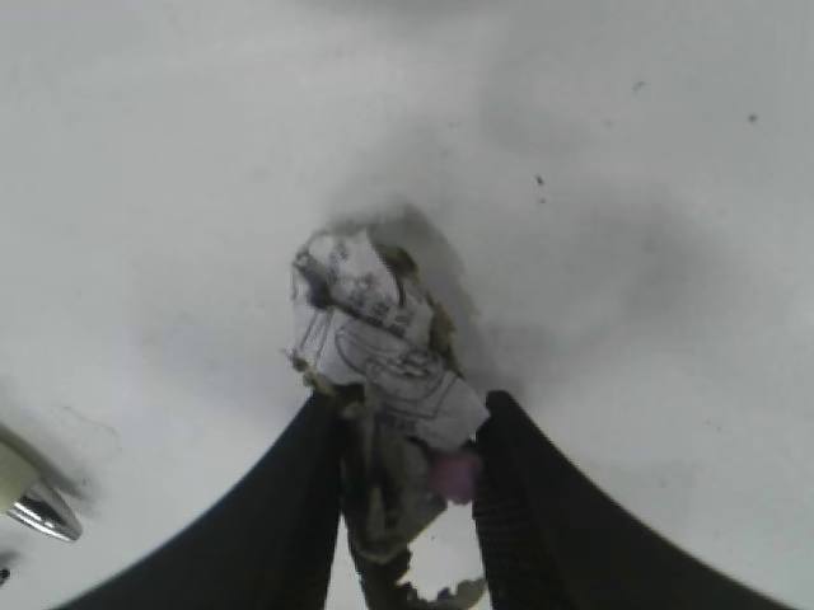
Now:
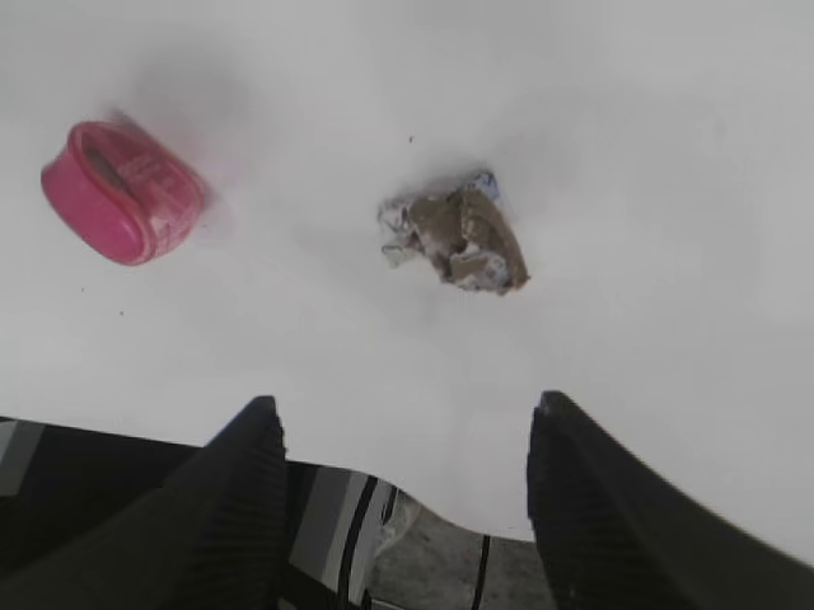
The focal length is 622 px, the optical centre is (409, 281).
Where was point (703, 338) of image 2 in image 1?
out of view
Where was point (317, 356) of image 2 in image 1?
out of view
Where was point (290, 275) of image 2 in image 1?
out of view
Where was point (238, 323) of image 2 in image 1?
out of view
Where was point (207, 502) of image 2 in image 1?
on the gripper
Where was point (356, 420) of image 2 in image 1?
out of view
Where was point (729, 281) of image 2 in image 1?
out of view
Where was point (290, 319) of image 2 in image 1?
out of view
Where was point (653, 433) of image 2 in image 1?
out of view
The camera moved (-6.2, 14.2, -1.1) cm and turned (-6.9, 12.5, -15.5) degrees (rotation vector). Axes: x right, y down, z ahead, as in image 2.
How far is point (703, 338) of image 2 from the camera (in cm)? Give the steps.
Match in image 1: out of view, so can't triangulate
Estimated depth ≈ 21.8 cm
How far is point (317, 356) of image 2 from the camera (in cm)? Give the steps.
Match in image 1: out of view, so can't triangulate
Estimated depth ≈ 22.9 cm
